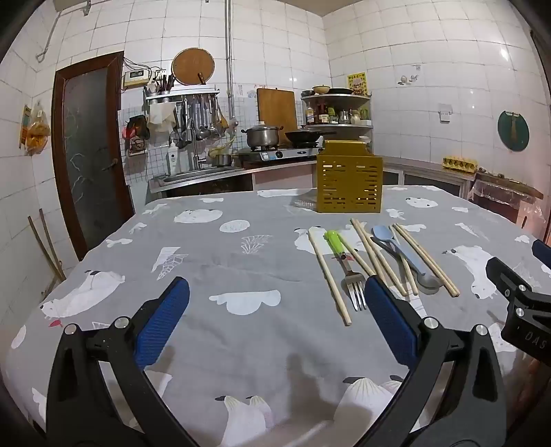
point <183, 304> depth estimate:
9.6 centimeters
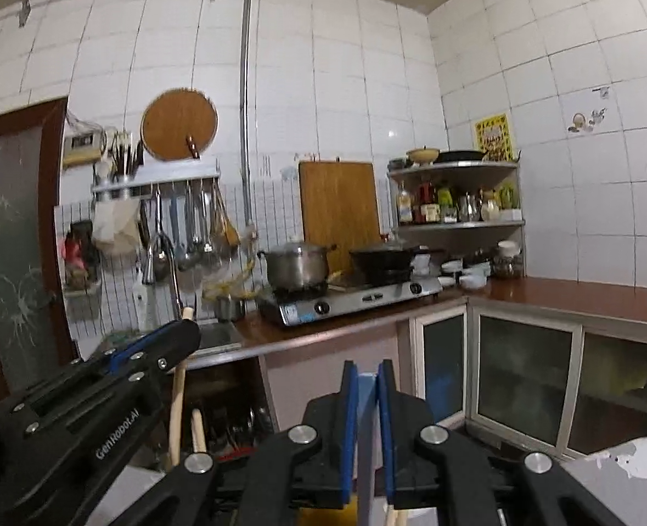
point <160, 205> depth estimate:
131.5 centimeters
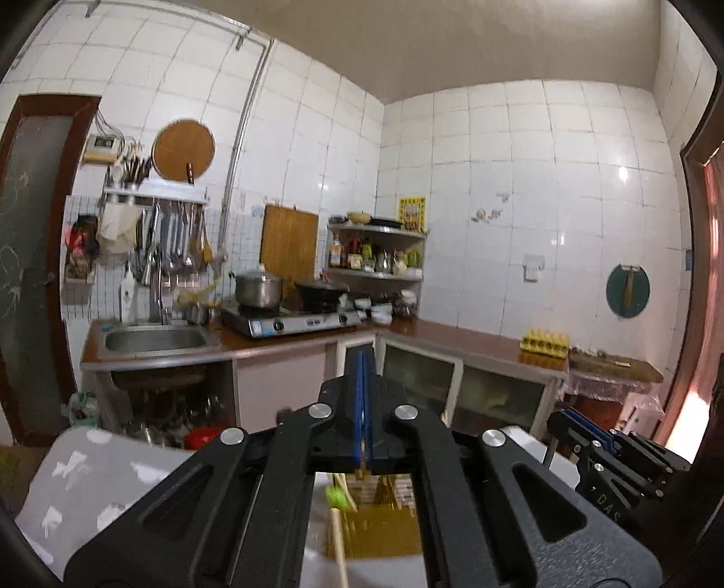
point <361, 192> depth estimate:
225.3 centimeters
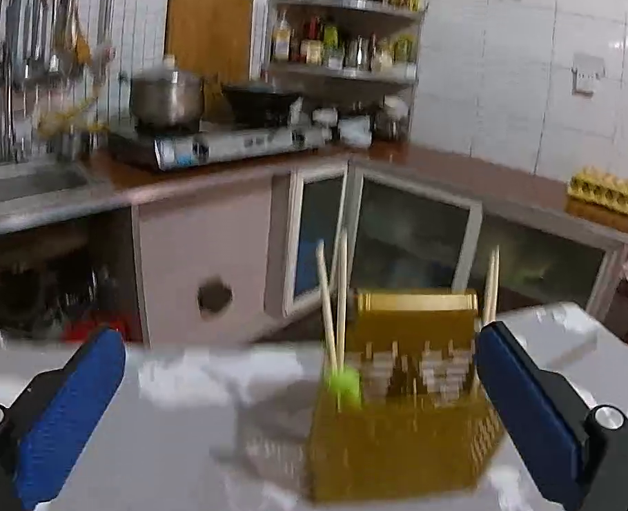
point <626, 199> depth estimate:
123.0 centimeters
